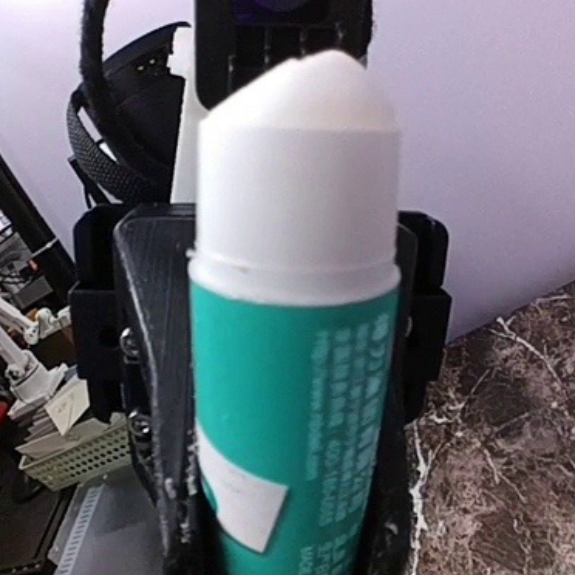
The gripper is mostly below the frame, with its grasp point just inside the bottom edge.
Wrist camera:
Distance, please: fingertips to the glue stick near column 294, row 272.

roughly 7.1 centimeters

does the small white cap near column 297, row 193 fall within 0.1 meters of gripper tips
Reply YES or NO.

YES

